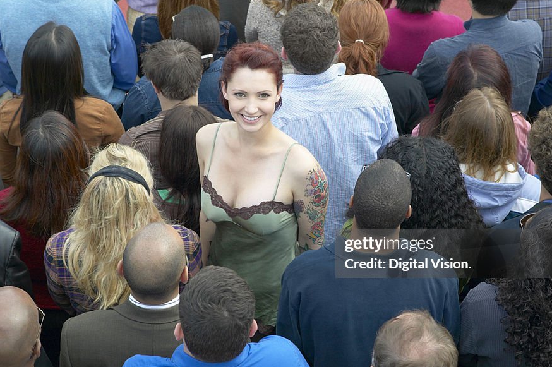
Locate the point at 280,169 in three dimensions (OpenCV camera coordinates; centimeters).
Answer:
(2, -6, 564)

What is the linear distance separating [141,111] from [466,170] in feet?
7.76

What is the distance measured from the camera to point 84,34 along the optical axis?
8.10 metres

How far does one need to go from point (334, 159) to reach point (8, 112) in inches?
73.1

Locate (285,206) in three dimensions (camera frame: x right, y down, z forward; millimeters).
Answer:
(38, 94, 5629)

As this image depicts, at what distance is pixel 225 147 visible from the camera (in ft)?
19.5

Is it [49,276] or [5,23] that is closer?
[49,276]

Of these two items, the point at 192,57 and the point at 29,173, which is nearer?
the point at 29,173

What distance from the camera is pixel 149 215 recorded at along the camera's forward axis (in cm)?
539

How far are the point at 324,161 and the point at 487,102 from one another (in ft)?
2.70

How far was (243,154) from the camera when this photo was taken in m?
5.86

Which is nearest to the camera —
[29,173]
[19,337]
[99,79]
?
[19,337]

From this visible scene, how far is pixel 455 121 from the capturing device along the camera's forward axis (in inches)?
241

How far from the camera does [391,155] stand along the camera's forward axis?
554 cm

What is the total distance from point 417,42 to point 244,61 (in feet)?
9.64

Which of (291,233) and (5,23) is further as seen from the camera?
(5,23)

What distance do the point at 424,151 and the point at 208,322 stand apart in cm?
184

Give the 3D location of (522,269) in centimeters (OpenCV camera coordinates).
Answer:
(80, 28, 443)

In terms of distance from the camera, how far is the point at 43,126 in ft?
19.6

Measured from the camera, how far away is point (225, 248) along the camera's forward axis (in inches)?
234

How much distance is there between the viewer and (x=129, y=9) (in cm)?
1036

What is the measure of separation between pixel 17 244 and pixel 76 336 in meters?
1.08

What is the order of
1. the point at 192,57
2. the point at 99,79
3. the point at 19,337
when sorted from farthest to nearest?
the point at 99,79, the point at 192,57, the point at 19,337
